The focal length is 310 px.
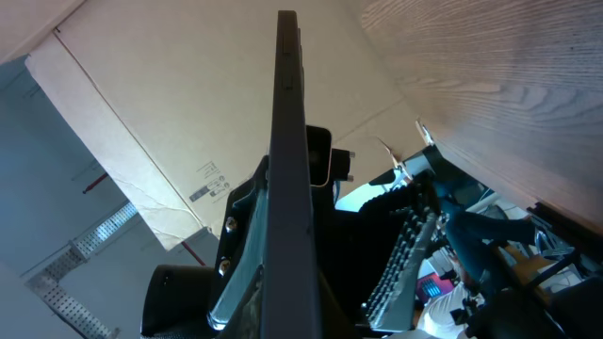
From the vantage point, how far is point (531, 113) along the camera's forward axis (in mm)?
314

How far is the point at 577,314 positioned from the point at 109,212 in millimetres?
2785

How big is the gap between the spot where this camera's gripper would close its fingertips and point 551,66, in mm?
280

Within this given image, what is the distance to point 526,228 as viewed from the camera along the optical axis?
204.8 cm

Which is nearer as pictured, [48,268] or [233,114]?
[233,114]

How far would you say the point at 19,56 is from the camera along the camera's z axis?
826 millimetres

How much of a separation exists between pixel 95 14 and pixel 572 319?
112.5cm

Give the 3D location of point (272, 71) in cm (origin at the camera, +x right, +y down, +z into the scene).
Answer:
(-7.3, -26.9, 84.8)

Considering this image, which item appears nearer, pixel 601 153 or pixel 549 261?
pixel 601 153

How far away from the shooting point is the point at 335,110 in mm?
864

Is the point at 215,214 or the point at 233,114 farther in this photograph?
the point at 215,214

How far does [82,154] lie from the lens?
2.648m

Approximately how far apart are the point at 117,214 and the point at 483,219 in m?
2.760

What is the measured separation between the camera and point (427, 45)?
17.72 inches

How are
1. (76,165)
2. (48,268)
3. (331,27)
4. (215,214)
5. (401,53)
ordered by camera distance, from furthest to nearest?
(76,165)
(48,268)
(215,214)
(331,27)
(401,53)

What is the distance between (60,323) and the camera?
1.681m

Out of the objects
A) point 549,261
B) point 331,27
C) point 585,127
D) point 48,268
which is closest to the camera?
point 585,127

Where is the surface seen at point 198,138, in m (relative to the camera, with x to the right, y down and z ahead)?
(-0.299, -0.087, 0.910)

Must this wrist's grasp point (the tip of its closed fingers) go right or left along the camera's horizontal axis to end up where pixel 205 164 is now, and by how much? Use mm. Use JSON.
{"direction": "left", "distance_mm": 283}

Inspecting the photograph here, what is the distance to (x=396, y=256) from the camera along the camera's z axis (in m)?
0.160

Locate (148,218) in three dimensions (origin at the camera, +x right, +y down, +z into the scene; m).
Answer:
(-0.481, 0.162, 0.972)

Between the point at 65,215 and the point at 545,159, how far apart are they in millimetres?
2696

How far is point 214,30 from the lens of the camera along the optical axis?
819mm

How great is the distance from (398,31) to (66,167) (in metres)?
2.849

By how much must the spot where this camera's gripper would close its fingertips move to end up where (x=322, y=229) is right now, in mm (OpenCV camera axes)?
(14, 1, 86)

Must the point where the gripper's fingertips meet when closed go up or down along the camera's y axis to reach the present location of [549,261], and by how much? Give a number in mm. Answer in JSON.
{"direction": "down", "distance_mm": 96}

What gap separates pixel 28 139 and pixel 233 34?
2561 millimetres
